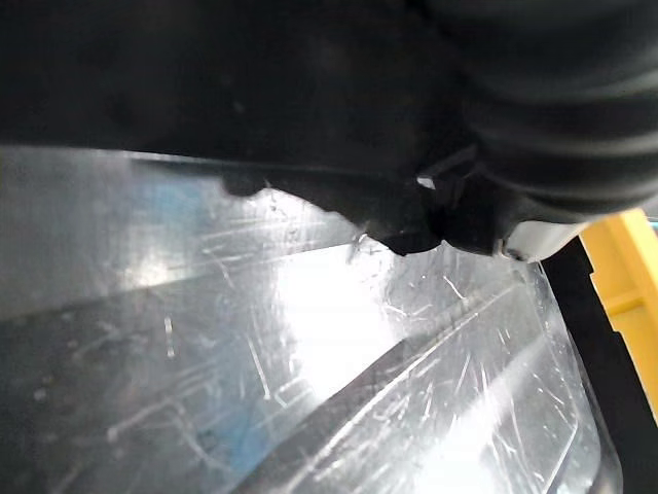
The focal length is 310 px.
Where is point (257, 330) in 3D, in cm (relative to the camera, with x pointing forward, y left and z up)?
(8.0, 2.1, -1.9)

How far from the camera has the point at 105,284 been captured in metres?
0.07

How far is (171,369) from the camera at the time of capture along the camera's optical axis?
70 millimetres

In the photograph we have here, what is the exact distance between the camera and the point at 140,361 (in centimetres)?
6.7

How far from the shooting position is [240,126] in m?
0.06

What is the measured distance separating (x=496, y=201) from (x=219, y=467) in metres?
0.09

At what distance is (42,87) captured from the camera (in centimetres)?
5.1

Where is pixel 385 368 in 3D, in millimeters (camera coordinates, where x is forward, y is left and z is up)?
(80, -12, -29)

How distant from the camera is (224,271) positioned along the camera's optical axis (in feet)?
0.26

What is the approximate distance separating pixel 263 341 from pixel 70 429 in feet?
0.13

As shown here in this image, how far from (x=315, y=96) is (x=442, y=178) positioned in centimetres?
4.6

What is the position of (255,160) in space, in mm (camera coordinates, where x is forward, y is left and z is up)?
(74, 20, 23)

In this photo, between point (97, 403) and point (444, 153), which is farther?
point (444, 153)

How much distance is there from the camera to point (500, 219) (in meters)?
0.08

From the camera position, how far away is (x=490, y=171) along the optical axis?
84 mm

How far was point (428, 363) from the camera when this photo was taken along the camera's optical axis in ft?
0.31

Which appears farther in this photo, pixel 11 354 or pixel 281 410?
pixel 281 410

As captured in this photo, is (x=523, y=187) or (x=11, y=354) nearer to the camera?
(x=11, y=354)

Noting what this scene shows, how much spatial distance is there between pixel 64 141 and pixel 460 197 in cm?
9.2

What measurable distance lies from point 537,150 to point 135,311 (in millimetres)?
98

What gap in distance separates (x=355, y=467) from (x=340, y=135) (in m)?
0.08
